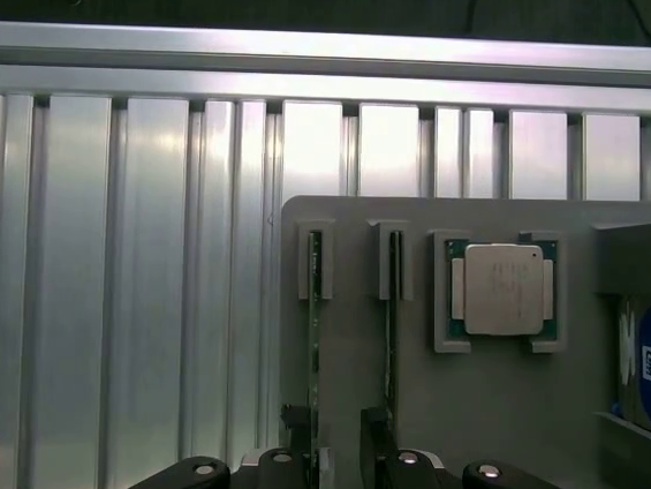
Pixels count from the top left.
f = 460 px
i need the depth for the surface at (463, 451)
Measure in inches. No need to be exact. 9 inches
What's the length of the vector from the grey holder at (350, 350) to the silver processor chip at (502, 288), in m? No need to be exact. 0.08 meters
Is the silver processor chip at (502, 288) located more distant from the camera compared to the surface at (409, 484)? yes
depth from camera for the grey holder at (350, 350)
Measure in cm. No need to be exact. 22 centimeters
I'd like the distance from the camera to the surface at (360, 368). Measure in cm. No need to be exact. 22 centimeters
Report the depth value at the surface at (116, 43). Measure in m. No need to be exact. 0.23 meters
